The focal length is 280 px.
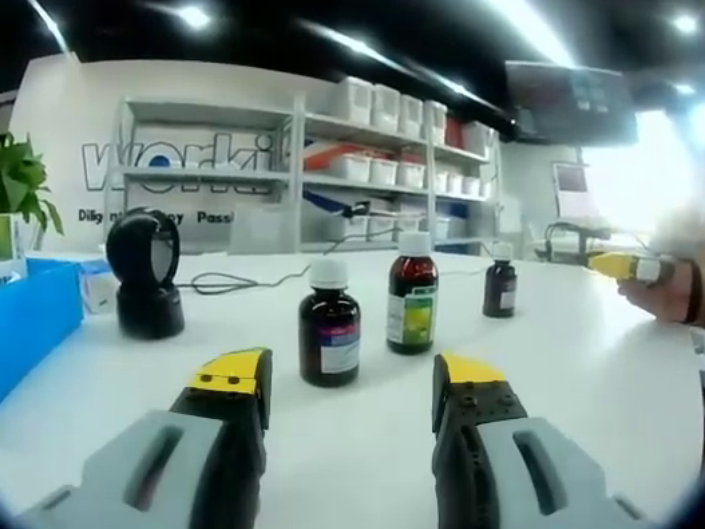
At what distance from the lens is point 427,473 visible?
0.121 meters

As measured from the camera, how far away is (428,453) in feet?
0.450

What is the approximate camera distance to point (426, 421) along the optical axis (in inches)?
6.68

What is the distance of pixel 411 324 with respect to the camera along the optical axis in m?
0.265

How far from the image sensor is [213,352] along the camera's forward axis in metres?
0.252

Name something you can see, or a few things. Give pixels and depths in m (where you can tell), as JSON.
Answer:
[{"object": "green-yellow label", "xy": [412, 295], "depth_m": 0.262}, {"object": "stand", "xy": [143, 273]}, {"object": "white table", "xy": [574, 366]}]

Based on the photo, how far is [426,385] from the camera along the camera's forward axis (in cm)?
21.7
